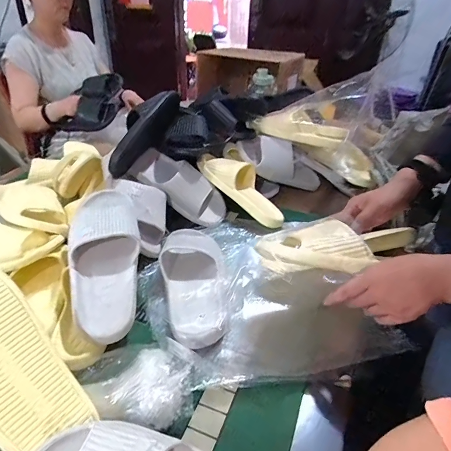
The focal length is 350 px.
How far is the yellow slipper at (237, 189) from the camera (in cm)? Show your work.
Edges: (202, 155), (283, 223)
True size parallel to the image plane ~ 25.1 cm
Apparent size = sqrt((283 - 202)**2 + (223 - 155)**2) = 106 px
Depth = focal length * true size / apparent size = 350 * 25.1 / 106 = 82.9 cm
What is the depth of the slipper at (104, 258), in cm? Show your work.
Edges: (104, 189), (104, 345)
True size parallel to the image plane ~ 25.5 cm
Apparent size = 345 - 189 = 156 px
Depth = focal length * true size / apparent size = 350 * 25.5 / 156 = 57.2 cm
